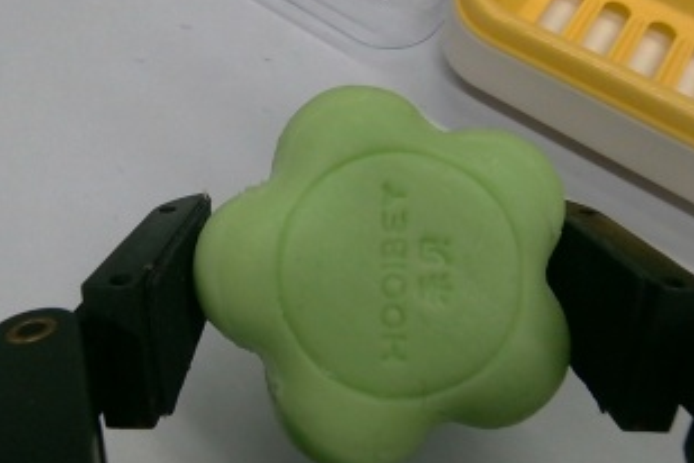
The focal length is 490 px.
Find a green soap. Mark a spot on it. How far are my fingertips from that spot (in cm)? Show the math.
Where the fingertips would meet: pixel (365, 237), depth ≈ 11.2 cm
Green soap: pixel (371, 259), depth ≈ 7.1 cm
Forward = object depth - fingertip depth = 7.1 - 11.2 = -4.1 cm
Right of the fingertips ≈ -0.2 cm
Down from the fingertips ≈ 0.1 cm
Total distance = √(forward² + right² + down²) = √((-4.1)² + (-0.2)² + 0.1²) = 4.1 cm
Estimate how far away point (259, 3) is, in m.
0.19
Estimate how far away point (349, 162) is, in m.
0.07
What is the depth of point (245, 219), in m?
0.07
